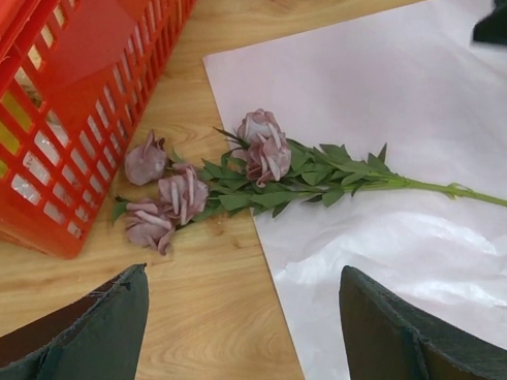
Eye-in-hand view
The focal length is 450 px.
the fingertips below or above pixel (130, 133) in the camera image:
below
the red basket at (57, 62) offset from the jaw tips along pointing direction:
0.154 m
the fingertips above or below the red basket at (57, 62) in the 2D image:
below
